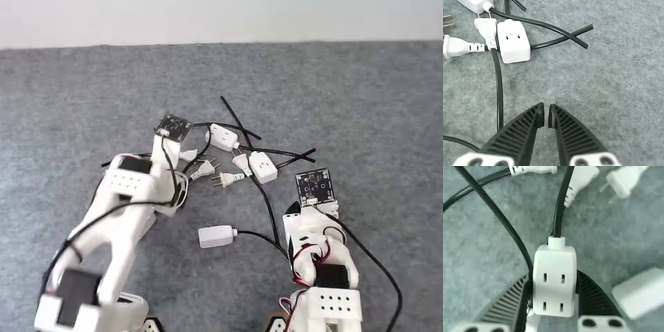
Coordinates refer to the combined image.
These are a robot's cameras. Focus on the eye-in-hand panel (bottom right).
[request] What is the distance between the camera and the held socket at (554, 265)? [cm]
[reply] Approximately 10.8 centimetres.
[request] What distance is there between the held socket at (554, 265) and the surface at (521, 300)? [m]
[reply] Somewhere around 0.031 metres.
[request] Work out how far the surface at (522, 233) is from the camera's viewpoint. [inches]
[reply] Somewhere near 5.9 inches.
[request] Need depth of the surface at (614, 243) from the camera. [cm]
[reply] It's roughly 15.1 centimetres from the lens.
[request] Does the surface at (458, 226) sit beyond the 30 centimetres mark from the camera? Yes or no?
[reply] no
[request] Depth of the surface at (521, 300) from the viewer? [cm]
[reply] That's 9.2 centimetres.
